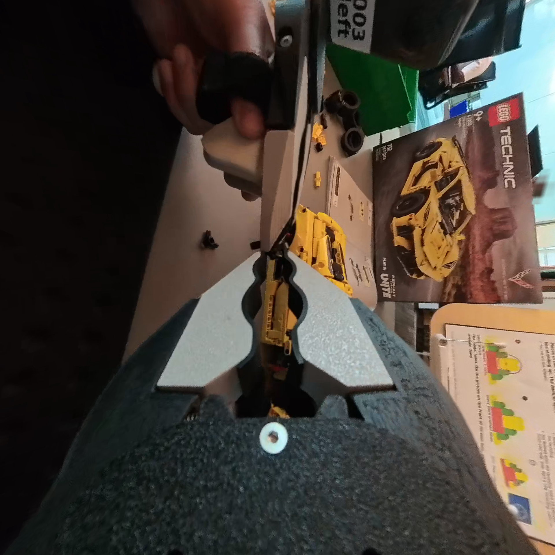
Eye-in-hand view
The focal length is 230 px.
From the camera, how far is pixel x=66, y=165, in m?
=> 0.13 m, roughly.
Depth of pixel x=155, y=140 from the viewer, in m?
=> Pixel x=155, y=140 sits about 0.17 m away.
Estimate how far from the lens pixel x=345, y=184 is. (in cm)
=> Pixel x=345, y=184 sits about 44 cm away.
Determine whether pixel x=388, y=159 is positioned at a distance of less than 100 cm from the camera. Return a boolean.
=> True
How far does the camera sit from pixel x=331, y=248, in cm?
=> 31 cm.
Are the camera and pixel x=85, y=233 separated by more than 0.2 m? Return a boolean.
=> False
